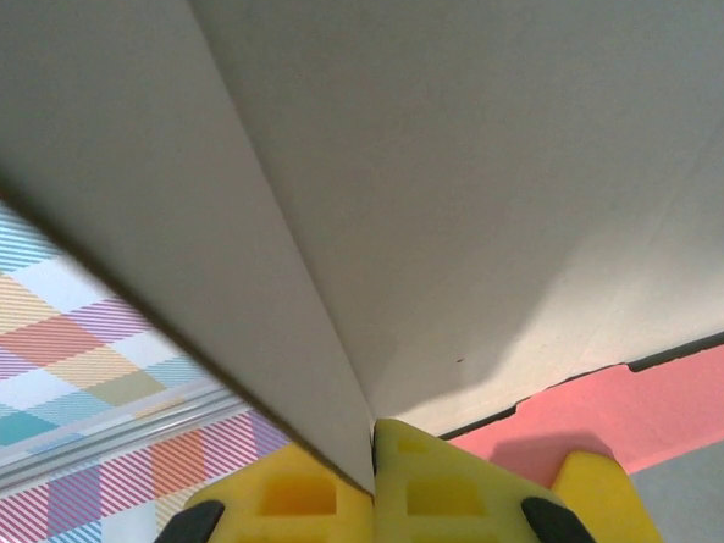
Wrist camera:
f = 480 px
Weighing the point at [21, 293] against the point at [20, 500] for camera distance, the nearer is the point at [21, 293].
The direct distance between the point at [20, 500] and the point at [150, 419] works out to 246 mm.
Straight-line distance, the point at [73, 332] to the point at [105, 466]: 353 mm.
